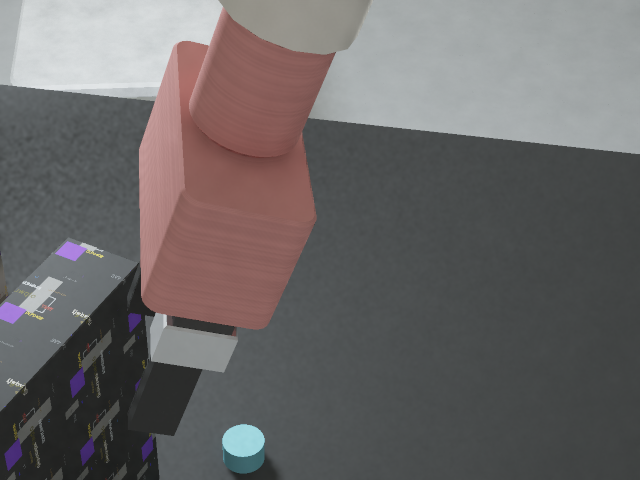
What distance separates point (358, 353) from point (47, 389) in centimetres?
36.8

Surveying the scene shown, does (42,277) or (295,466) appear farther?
(295,466)

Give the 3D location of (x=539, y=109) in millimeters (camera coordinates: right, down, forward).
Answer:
(506, -301, 2973)

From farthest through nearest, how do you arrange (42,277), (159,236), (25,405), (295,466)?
(295,466) > (42,277) > (25,405) > (159,236)

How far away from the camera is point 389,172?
50.52 inches

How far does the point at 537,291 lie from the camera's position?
45.46 inches

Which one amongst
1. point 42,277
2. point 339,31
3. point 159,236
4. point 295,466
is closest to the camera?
point 339,31

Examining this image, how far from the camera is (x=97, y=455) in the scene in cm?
87.2

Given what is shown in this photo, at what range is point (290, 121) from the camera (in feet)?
1.556

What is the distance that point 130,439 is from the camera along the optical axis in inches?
35.91

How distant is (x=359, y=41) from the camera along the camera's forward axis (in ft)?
10.431

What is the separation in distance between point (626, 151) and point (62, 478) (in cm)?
221.8

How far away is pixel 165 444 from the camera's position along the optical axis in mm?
1010

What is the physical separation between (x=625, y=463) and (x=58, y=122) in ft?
2.214

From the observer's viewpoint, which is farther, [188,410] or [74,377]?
[188,410]

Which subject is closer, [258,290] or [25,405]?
[258,290]

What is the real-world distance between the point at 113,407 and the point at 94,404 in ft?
0.095

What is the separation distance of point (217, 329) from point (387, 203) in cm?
75.8

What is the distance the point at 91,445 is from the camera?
859 mm

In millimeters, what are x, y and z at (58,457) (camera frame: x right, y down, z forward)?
(-166, 138, 821)

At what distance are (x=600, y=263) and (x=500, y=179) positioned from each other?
0.147 meters

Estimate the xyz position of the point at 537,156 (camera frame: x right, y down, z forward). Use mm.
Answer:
(221, -85, 1309)

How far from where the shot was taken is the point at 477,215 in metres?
1.235
